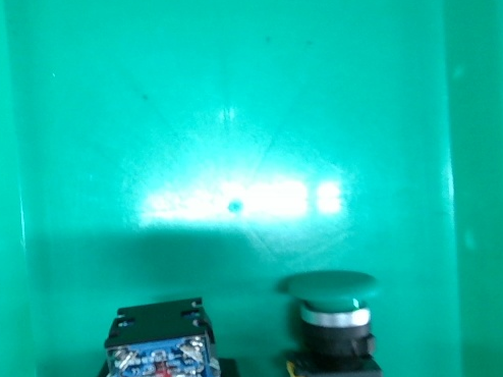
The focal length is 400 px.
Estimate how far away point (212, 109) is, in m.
0.193
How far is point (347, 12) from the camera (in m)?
0.189
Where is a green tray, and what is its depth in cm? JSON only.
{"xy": [157, 147], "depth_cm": 19.4}
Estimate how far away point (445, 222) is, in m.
0.189
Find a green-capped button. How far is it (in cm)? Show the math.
Pixel: (329, 291)
Edges: (289, 291), (377, 291)
Apparent size = 377 - 289 = 88 px
Physical size ≈ 4.0 cm
Depth = focal length · physical size / apparent size = 400 · 4.0 / 88 = 18.2 cm
